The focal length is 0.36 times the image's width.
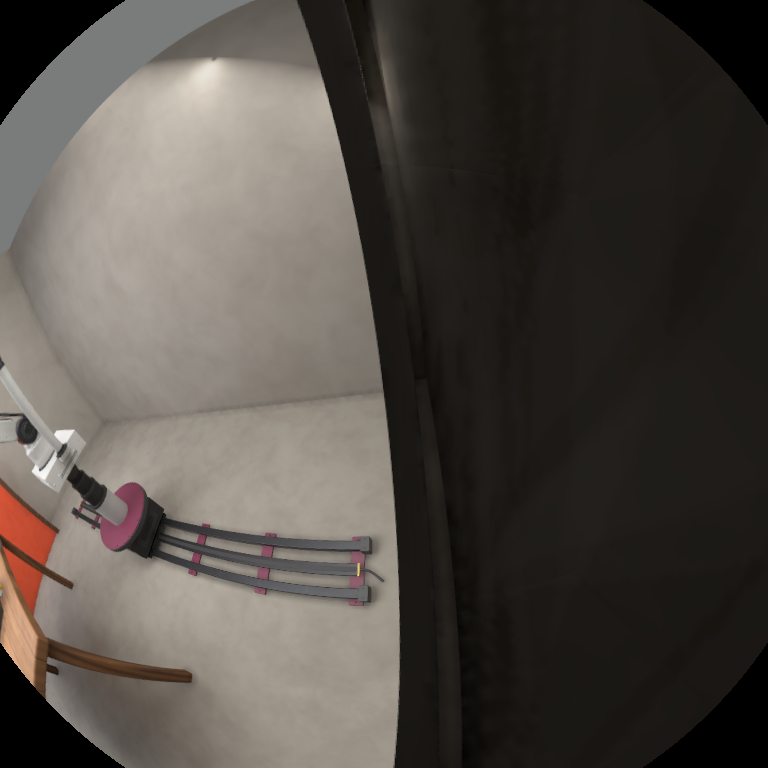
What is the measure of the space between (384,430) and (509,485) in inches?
53.02

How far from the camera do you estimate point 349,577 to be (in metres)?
0.963

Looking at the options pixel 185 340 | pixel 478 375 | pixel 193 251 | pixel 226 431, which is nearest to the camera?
pixel 478 375

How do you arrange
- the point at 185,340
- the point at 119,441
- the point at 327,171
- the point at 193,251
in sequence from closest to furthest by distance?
the point at 327,171 < the point at 193,251 < the point at 185,340 < the point at 119,441

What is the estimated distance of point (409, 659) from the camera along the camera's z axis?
0.015 m

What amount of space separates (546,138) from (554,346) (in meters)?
0.107

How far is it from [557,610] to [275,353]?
5.633 feet

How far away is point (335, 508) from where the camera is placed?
1.231 m

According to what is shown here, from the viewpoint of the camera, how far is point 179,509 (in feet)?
4.211

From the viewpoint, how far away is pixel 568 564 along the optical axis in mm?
109

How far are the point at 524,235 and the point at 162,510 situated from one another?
195.7cm

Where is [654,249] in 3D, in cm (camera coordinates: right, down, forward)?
(7.9, -3.9, 4.7)

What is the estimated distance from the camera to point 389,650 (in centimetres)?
70.2

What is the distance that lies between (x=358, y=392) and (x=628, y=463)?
5.767 ft

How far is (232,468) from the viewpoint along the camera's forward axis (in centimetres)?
149.8

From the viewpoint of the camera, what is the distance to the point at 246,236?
1139 mm

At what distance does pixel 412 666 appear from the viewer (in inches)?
0.62

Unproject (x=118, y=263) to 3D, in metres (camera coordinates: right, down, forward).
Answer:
(-1.730, -0.785, 1.103)

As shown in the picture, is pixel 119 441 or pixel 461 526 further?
pixel 119 441

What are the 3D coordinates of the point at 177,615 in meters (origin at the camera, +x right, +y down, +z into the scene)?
(-1.040, 1.166, 0.772)

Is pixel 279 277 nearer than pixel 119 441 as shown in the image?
Yes

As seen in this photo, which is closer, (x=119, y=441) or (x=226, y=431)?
(x=226, y=431)

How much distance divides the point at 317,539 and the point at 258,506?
0.402 m
